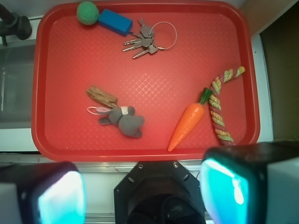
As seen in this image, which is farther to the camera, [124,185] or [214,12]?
[214,12]

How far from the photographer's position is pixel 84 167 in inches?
11.23

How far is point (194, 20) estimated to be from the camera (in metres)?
0.321

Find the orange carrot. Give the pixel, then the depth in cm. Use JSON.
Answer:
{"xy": [187, 123], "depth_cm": 27.9}

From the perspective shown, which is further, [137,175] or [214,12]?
[214,12]

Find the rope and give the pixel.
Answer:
(217, 110)

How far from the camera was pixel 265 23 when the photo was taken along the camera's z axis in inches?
10.60

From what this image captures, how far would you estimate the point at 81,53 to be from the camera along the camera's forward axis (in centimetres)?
30.2

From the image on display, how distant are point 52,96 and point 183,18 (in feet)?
0.971

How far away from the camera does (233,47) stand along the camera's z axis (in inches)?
12.60

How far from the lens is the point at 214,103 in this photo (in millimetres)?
289

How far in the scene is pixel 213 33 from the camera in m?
0.320

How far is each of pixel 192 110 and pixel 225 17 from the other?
0.706ft

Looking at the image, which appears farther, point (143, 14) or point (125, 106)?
point (143, 14)

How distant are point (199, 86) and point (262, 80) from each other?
0.449 ft

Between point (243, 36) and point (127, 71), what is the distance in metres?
0.239

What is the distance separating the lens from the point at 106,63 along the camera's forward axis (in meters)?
0.303

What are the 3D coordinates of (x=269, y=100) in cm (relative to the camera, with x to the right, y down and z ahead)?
(24.3, -2.5, 32.0)

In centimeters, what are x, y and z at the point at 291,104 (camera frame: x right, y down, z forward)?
(25.4, -1.4, 27.4)
